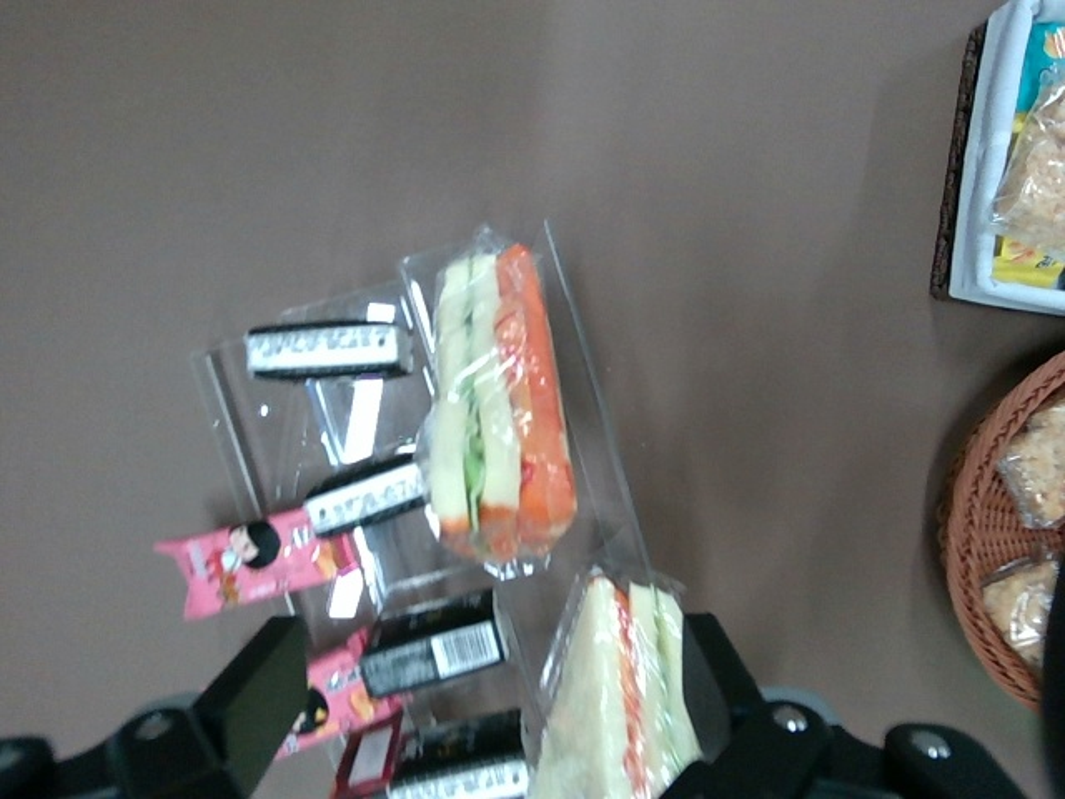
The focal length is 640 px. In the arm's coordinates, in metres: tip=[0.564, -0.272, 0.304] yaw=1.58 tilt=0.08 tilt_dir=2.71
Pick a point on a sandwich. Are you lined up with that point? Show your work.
Sandwich: at (501, 473)
Spot straight below the gripper: (506, 540)
Gap right in the image ≈ -0.001 m
Gap up in the image ≈ 0.025 m
Image right, in the arm's axes = (cos(yaw), sin(yaw)) = (cos(1.58), sin(1.58)) = (-0.009, 1.000)
Image up, in the arm's axes = (-sin(yaw), cos(yaw)) = (-1.000, -0.009)
Move = gap right × image right + gap up × image up = -0.001 × (-0.009, 1.000) + 0.025 × (-1.000, -0.009) = (-0.025, -0.001) m
Target = tip + move = (0.564, -0.272) + (-0.025, -0.001) = (0.539, -0.273) m
Distance to move = √((-0.025)² + (-0.001)²) = 0.025 m
Lined up (within 0.02 m)? 0.025 ≥ 0.02, so no
